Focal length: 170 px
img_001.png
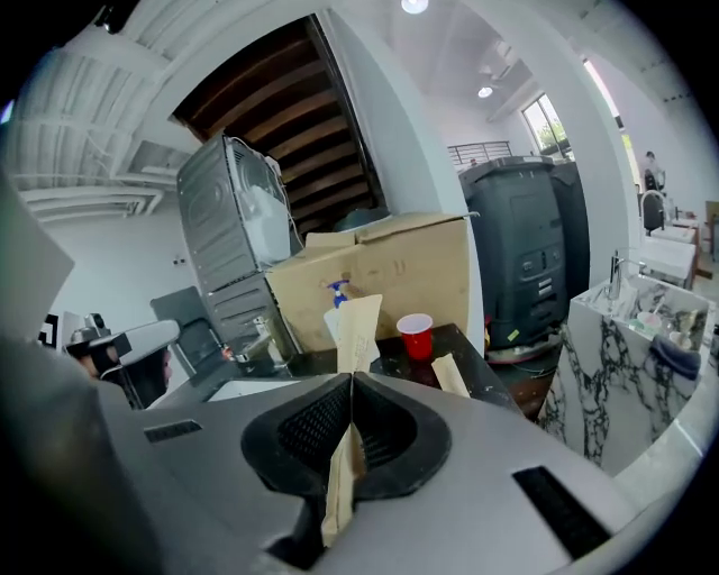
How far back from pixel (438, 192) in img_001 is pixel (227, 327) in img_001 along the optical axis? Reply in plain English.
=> 13.4 inches.
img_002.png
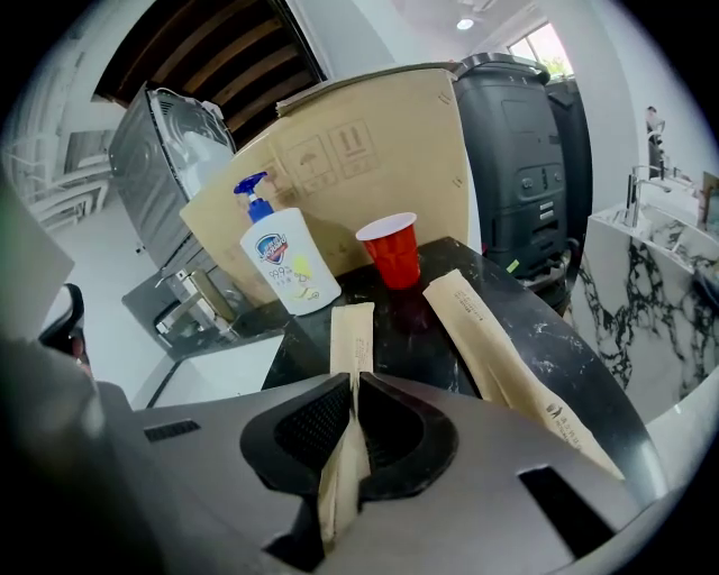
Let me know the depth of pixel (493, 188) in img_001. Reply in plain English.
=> Looks like 22.3 inches.
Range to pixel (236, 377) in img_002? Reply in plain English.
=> It's 7.8 inches away.
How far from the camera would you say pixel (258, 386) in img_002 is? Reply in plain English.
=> Somewhere near 6.7 inches.
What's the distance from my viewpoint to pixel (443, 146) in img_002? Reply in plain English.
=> 7.2 inches.
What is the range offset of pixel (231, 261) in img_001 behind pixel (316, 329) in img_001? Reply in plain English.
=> Just about 10.2 inches.
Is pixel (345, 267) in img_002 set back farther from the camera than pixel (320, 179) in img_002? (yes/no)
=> Yes.
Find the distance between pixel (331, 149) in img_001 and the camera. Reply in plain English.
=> It's roughly 57.3 inches from the lens.
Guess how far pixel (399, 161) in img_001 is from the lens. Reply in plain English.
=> Looks like 31.9 inches.
